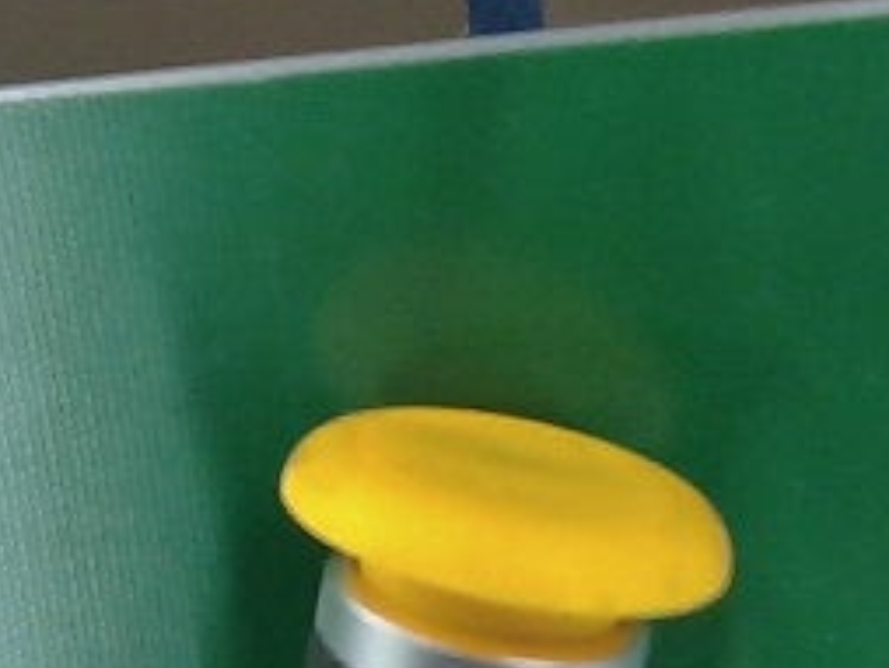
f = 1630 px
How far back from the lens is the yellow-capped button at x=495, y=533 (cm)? The camera is 15 centimeters from the yellow-capped button at x=495, y=533.
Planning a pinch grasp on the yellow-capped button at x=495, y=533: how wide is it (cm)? Best guess: 2 centimeters.
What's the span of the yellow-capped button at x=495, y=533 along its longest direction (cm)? Roughly 4 centimeters.
